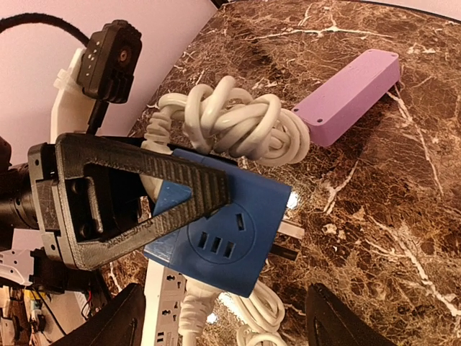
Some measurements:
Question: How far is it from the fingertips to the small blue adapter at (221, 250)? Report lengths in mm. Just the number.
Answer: 23

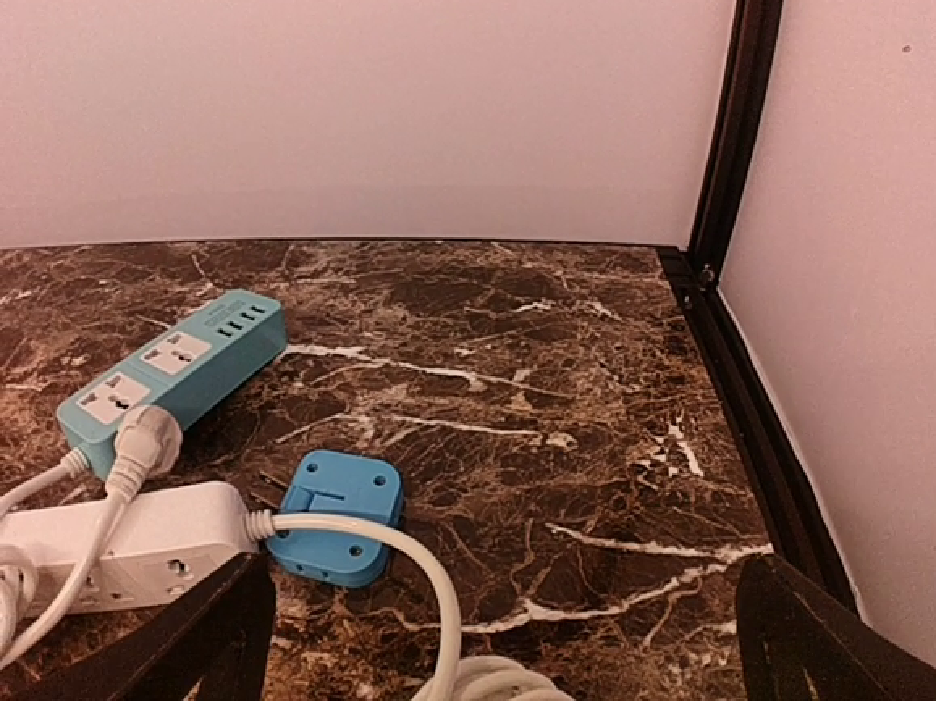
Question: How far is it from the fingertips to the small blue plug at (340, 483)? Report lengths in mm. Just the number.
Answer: 179

